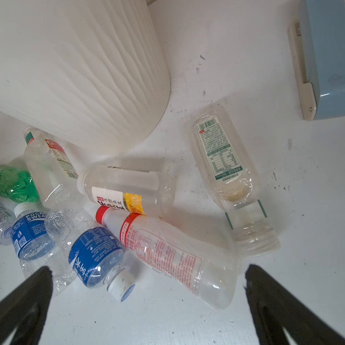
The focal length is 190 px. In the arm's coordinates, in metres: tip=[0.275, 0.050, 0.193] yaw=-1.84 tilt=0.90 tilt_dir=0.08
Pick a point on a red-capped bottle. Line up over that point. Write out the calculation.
Red-capped bottle: pixel (163, 253)
Spot straight below the gripper: (193, 259)
Error right in the picture ≈ -0.035 m
Error up in the picture ≈ 0.005 m
Picture right, in the arm's axes = (cos(yaw), sin(yaw)) = (cos(-1.84), sin(-1.84)) = (-0.266, -0.964)
Picture up, in the arm's axes = (-sin(yaw), cos(yaw)) = (0.964, -0.266)
Move = error right × picture right + error up × picture up = -0.035 × (-0.266, -0.964) + 0.005 × (0.964, -0.266) = (0.014, 0.032) m
Goal = tip + move = (0.275, 0.050) + (0.014, 0.032) = (0.289, 0.082) m
Length of the move = √(0.014² + 0.032²) = 0.035 m
Lined up to begin with (within 0.02 m)? 0.035 ≥ 0.02, so no
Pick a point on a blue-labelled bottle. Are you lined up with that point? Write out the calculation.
Blue-labelled bottle: pixel (96, 259)
Spot straight below the gripper: (193, 259)
Error right in the picture ≈ -0.123 m
Error up in the picture ≈ -0.004 m
Picture right, in the arm's axes = (cos(yaw), sin(yaw)) = (cos(-1.84), sin(-1.84)) = (-0.266, -0.964)
Picture up, in the arm's axes = (-sin(yaw), cos(yaw)) = (0.964, -0.266)
Move = error right × picture right + error up × picture up = -0.123 × (-0.266, -0.964) + (-0.004) × (0.964, -0.266) = (0.029, 0.120) m
Goal = tip + move = (0.275, 0.050) + (0.029, 0.120) = (0.304, 0.170) m
Length of the move = √(0.029² + 0.120²) = 0.123 m
Lined up (within 0.02 m)? 0.123 ≥ 0.02, so no
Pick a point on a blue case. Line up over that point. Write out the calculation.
Blue case: pixel (327, 57)
Spot straight below the gripper: (193, 259)
Error right in the picture ≈ 0.159 m
Error up in the picture ≈ 0.188 m
Picture right, in the arm's axes = (cos(yaw), sin(yaw)) = (cos(-1.84), sin(-1.84)) = (-0.266, -0.964)
Picture up, in the arm's axes = (-sin(yaw), cos(yaw)) = (0.964, -0.266)
Move = error right × picture right + error up × picture up = 0.159 × (-0.266, -0.964) + 0.188 × (0.964, -0.266) = (0.139, -0.203) m
Goal = tip + move = (0.275, 0.050) + (0.139, -0.203) = (0.414, -0.153) m
Length of the move = √(0.139² + (-0.203)²) = 0.246 m
Lined up to begin with (within 0.02 m)? 0.246 ≥ 0.02, so no
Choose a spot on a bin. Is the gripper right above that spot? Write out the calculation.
Bin: pixel (75, 72)
Spot straight below the gripper: (193, 259)
Error right in the picture ≈ -0.078 m
Error up in the picture ≈ 0.156 m
Picture right, in the arm's axes = (cos(yaw), sin(yaw)) = (cos(-1.84), sin(-1.84)) = (-0.266, -0.964)
Picture up, in the arm's axes = (-sin(yaw), cos(yaw)) = (0.964, -0.266)
Move = error right × picture right + error up × picture up = -0.078 × (-0.266, -0.964) + 0.156 × (0.964, -0.266) = (0.171, 0.034) m
Goal = tip + move = (0.275, 0.050) + (0.171, 0.034) = (0.446, 0.084) m
Length of the move = √(0.171² + 0.034²) = 0.174 m
Lined up (within 0.02 m)? 0.174 ≥ 0.02, so no
